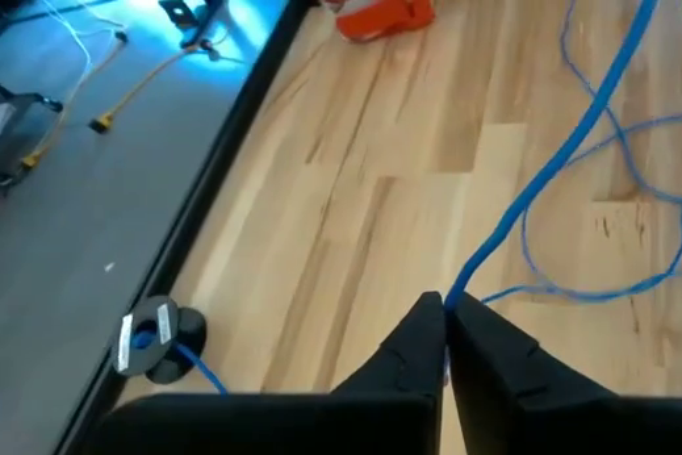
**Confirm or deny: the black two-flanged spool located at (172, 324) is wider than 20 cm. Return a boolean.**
false

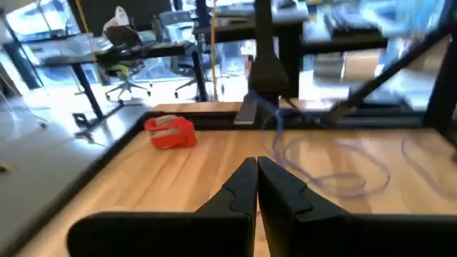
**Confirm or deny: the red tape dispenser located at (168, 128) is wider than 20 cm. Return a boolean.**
false

